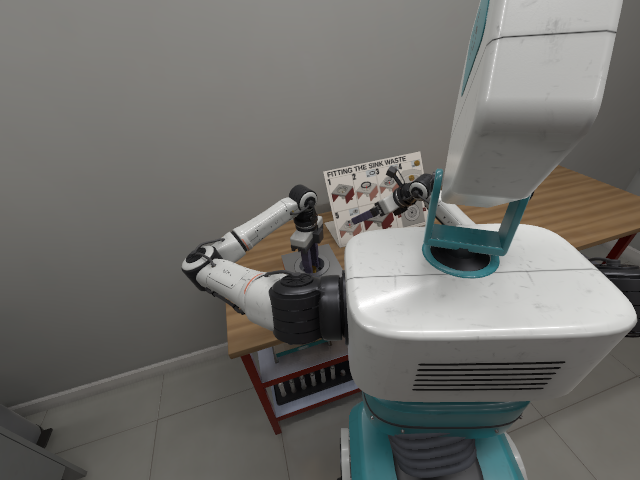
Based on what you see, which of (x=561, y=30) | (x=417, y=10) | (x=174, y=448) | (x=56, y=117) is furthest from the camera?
(x=174, y=448)

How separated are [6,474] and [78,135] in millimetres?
1179

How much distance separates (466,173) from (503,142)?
0.049 meters

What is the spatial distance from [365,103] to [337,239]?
55.4cm

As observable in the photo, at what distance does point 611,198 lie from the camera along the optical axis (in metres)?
1.267

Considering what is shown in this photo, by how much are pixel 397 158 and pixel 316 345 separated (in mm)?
840

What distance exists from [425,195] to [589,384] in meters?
1.544

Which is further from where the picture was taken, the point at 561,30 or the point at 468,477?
the point at 468,477

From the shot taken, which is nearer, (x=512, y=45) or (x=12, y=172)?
(x=512, y=45)

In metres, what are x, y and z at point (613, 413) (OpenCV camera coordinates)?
(1.384, 0.818, 1.350)

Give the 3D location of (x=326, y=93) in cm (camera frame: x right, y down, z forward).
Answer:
(2.4, -55.0, 107.5)

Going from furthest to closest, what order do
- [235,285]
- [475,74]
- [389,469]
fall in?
1. [389,469]
2. [235,285]
3. [475,74]

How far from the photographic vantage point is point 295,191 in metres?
0.751

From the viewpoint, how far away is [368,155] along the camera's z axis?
1275 millimetres

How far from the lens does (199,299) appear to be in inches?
57.36

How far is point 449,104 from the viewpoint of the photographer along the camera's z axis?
1250mm

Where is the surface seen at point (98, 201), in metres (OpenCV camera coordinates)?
(-0.816, -0.142, 1.054)

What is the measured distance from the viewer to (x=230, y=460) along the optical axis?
4.324 feet

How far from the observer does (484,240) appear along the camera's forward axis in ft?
1.245

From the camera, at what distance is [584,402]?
139.6cm

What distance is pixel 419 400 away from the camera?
15.83 inches

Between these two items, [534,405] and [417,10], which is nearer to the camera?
[417,10]

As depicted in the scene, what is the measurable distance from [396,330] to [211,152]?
99.6cm
